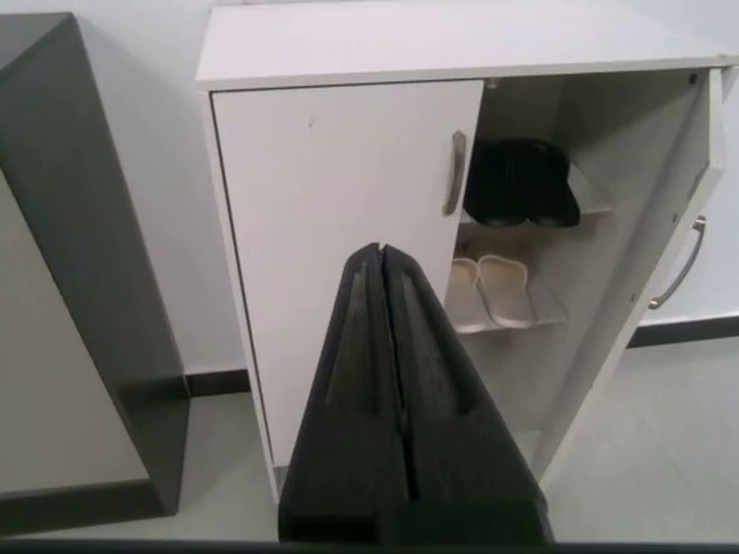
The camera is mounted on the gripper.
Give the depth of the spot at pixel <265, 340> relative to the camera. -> Approx. 64.5 centimetres
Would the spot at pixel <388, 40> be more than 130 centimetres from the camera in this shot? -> No
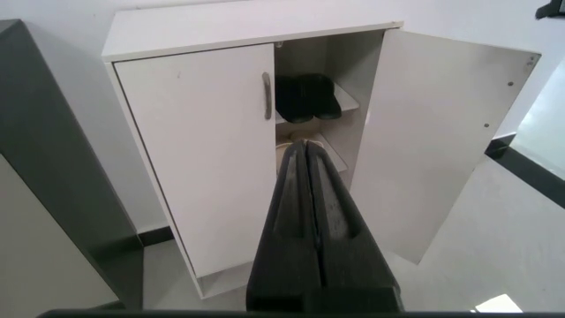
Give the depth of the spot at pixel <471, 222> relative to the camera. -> Approx. 118.2 centimetres
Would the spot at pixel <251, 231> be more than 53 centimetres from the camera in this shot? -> Yes
